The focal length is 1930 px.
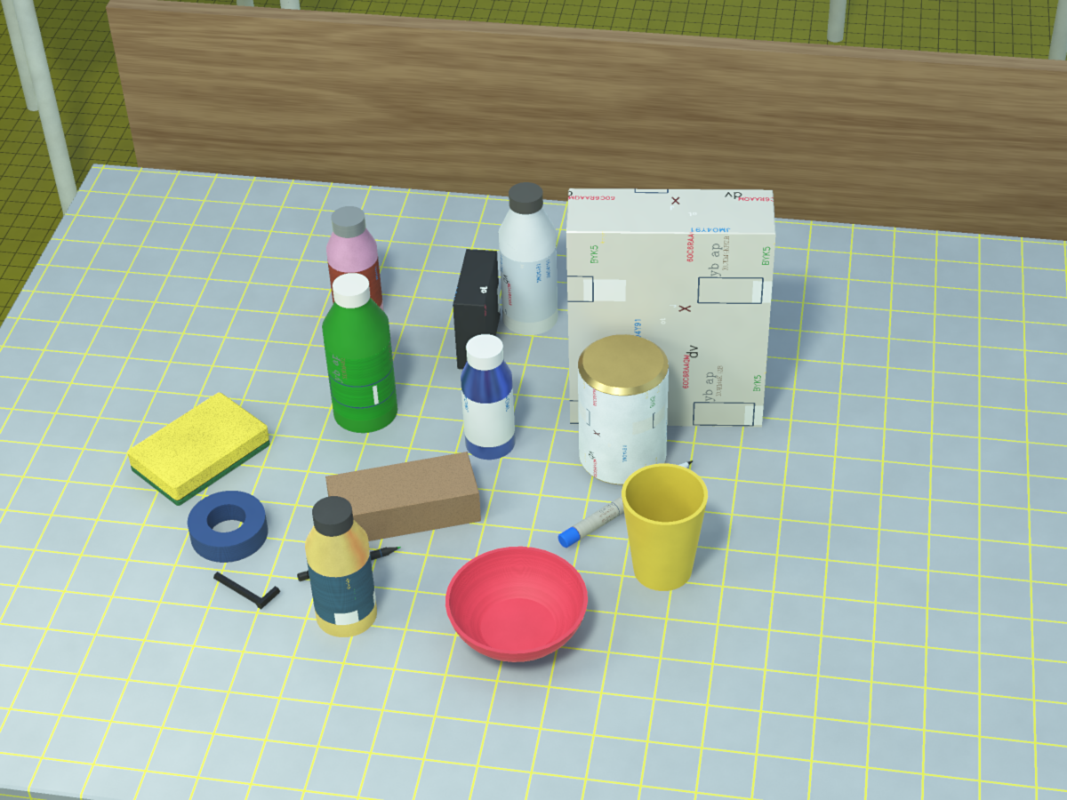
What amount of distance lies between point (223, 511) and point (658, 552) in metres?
0.368

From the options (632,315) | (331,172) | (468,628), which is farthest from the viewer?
(331,172)

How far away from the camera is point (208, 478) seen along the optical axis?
1629mm

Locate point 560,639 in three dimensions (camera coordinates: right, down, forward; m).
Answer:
(0.020, 0.180, 1.453)

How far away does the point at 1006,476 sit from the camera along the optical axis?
161.9cm

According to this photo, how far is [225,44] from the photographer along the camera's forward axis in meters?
2.016

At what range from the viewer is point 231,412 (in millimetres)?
1668

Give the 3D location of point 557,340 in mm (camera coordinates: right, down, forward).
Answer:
(22, -55, 1763)

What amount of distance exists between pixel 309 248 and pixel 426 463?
36.2 centimetres

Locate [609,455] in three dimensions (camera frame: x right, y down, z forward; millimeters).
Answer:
(63, 46, 1597)

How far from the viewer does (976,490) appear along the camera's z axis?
63.28 inches

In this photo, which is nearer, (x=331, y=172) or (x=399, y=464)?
(x=399, y=464)

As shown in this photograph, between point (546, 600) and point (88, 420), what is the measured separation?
461 mm

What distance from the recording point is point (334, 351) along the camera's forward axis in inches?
63.86

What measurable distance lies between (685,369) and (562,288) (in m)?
0.228

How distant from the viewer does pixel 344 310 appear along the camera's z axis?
1605 mm

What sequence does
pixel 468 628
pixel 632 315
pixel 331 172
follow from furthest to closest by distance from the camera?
pixel 331 172 → pixel 632 315 → pixel 468 628

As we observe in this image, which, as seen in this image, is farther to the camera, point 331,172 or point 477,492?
point 331,172

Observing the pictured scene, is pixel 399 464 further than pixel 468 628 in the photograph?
Yes

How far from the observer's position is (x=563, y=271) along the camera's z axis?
1836 mm

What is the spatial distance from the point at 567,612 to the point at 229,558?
283mm

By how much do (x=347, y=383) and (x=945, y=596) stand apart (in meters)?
0.525

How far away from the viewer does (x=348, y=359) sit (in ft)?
5.320
